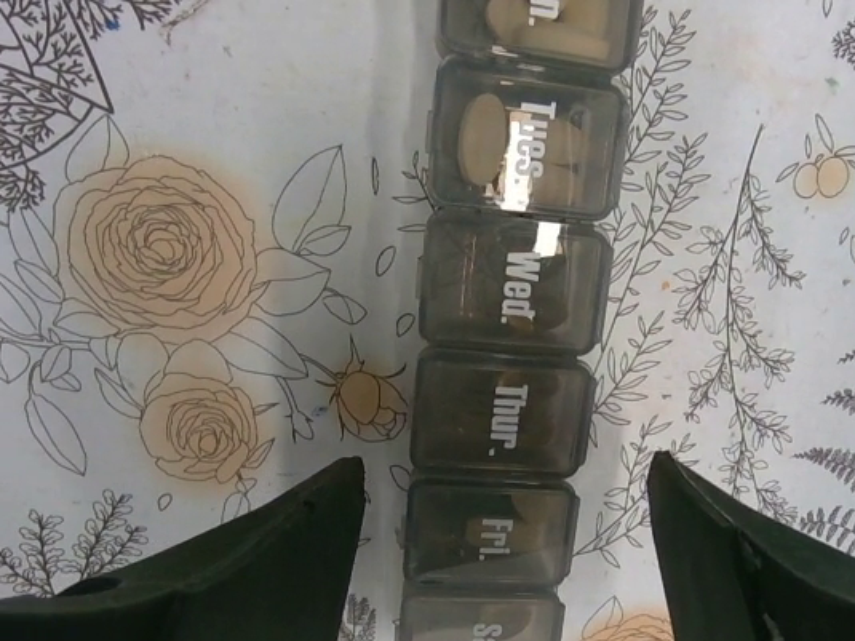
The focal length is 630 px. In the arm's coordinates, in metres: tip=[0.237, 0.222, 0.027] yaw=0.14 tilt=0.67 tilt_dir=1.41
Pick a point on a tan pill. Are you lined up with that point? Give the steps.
Tan pill: at (480, 136)
Spot straight below the gripper: (506, 471)
Gap right in the picture ≈ -0.006 m
Gap up in the picture ≈ 0.074 m
Picture right, in the arm's axes = (cos(yaw), sin(yaw)) = (cos(0.14), sin(0.14)) = (0.990, 0.140)
Picture up, in the arm's axes = (-sin(yaw), cos(yaw)) = (-0.140, 0.990)
Move = gap right · picture right + gap up · picture up = -0.006 · (0.990, 0.140) + 0.074 · (-0.140, 0.990) = (-0.016, 0.072) m
New position = tip + move = (0.237, 0.222) + (-0.016, 0.072) = (0.221, 0.294) m
Length of the move = √((-0.016)² + 0.072²) = 0.074 m
Lined up (within 0.02 m)? 0.074 ≥ 0.02, so no
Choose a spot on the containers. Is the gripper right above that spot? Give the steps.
Containers: at (501, 320)
Spot straight below the gripper: (506, 471)
Gap right in the picture ≈ -0.003 m
Gap up in the picture ≈ 0.038 m
Picture right, in the arm's axes = (cos(yaw), sin(yaw)) = (cos(0.14), sin(0.14)) = (0.990, 0.140)
Picture up, in the arm's axes = (-sin(yaw), cos(yaw)) = (-0.140, 0.990)
Move = gap right · picture right + gap up · picture up = -0.003 · (0.990, 0.140) + 0.038 · (-0.140, 0.990) = (-0.008, 0.037) m
New position = tip + move = (0.237, 0.222) + (-0.008, 0.037) = (0.229, 0.259) m
Length of the move = √((-0.008)² + 0.037²) = 0.038 m
Lined up (within 0.02 m)? 0.038 ≥ 0.02, so no
